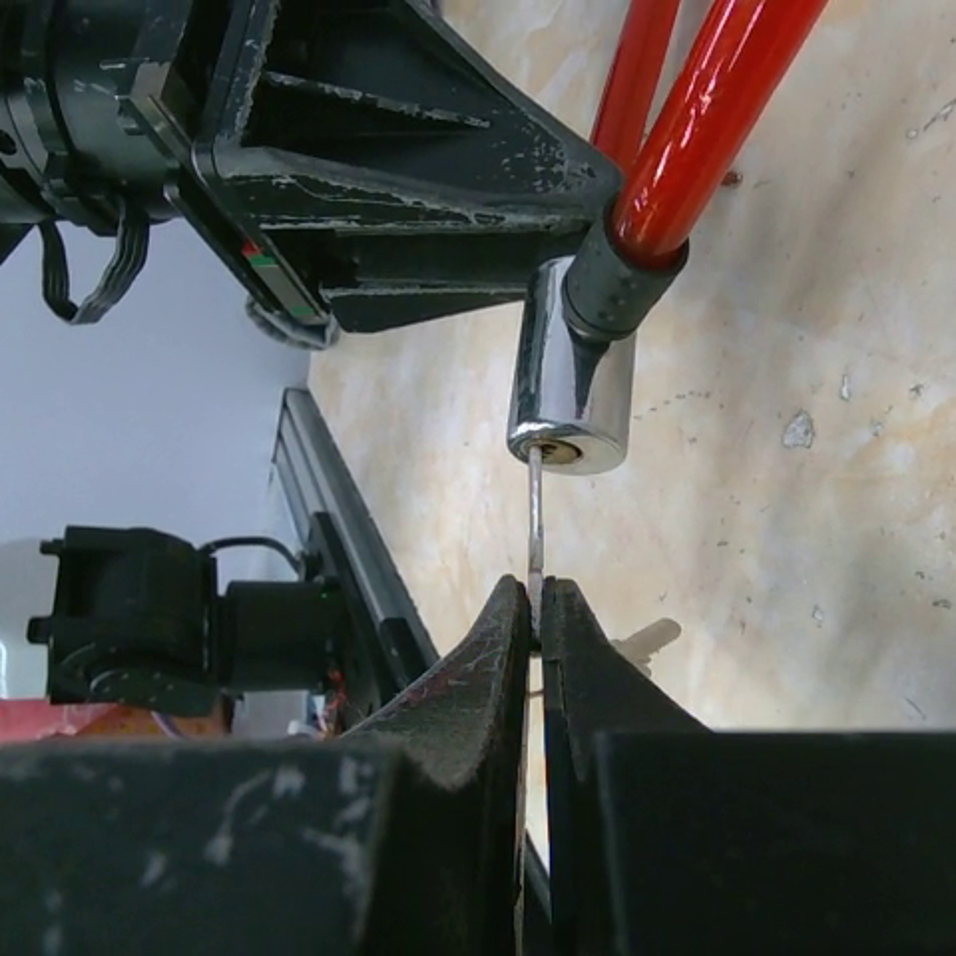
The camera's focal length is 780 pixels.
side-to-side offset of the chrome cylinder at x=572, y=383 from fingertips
right by 0.2 inches
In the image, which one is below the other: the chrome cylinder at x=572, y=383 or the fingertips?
the fingertips
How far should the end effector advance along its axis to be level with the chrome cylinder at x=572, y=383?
around 1.3 inches
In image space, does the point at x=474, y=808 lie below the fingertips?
yes
